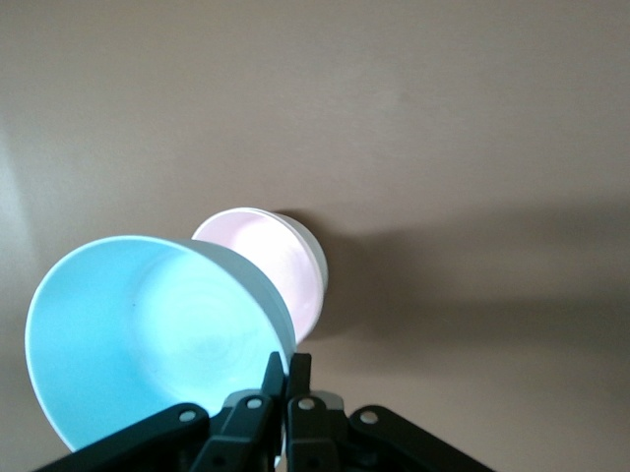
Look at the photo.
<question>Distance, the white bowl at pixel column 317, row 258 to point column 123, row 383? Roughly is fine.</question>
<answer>157 millimetres or so.</answer>
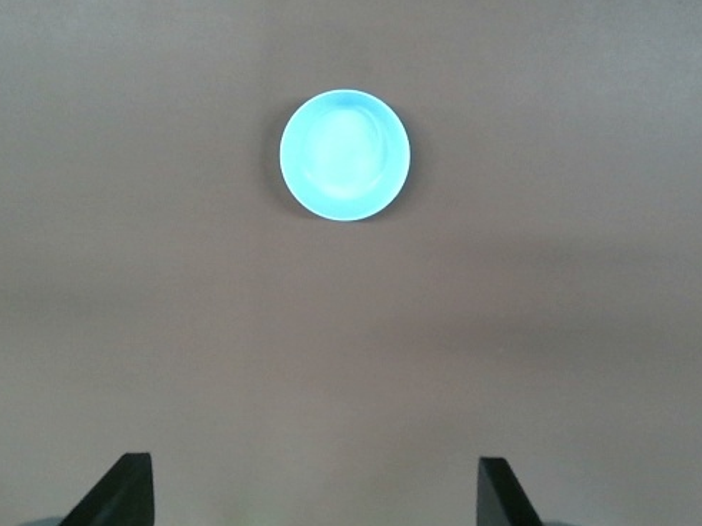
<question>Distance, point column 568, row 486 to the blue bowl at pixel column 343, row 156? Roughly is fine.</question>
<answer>487 millimetres or so.</answer>
